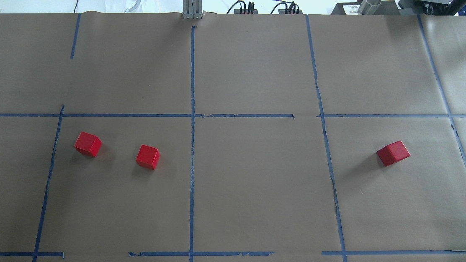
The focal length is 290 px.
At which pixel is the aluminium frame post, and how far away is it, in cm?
(192, 9), 99.2 cm
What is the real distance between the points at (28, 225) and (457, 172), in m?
1.198
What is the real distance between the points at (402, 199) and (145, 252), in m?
0.715
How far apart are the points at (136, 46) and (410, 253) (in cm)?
100.4
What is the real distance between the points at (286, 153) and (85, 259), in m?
0.619
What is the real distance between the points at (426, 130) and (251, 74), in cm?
55.8
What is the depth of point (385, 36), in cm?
101.5
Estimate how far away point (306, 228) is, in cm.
78.3
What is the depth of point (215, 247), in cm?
76.2
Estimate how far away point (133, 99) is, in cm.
92.2
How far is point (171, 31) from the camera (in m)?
1.016
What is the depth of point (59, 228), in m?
0.776
